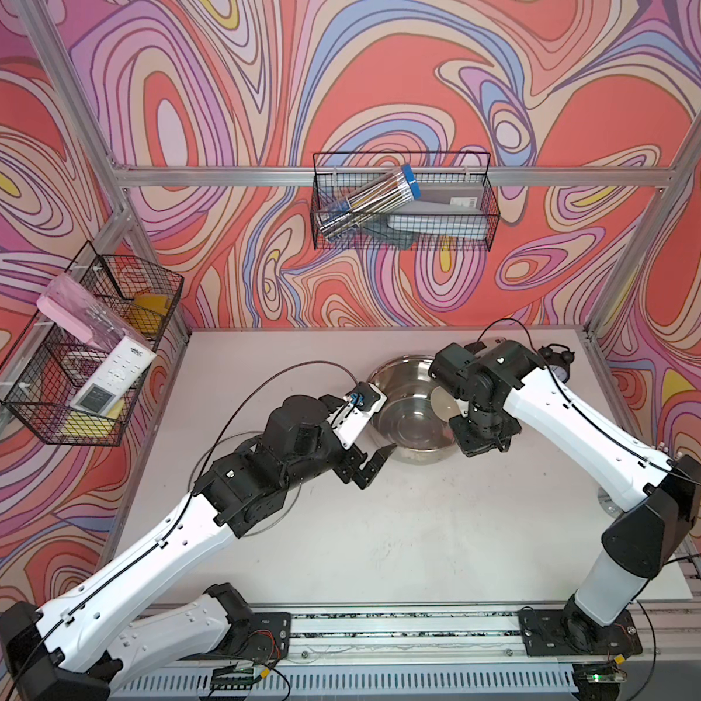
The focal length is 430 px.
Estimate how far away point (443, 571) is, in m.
0.830
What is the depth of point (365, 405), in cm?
57.3
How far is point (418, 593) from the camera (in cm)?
79.6
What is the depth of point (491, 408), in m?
0.567
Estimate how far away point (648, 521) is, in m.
0.432
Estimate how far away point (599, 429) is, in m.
0.482
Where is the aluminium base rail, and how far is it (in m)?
(656, 651), 0.705 m
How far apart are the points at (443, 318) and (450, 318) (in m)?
0.019
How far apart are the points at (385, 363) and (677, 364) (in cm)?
63.5
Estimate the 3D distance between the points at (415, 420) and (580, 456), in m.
0.570
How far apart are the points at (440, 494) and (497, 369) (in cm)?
46.8
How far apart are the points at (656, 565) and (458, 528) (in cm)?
45.5
